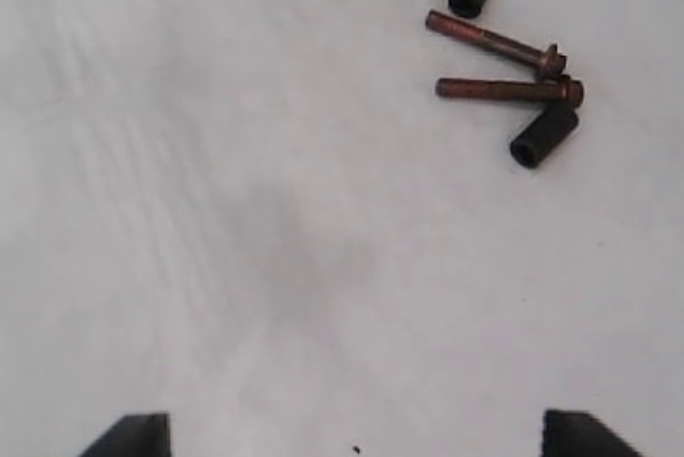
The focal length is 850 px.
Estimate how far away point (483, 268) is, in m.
0.400
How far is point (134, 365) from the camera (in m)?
0.353
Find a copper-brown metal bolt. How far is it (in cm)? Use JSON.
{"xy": [547, 59], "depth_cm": 42.4}
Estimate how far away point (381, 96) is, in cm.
41.3
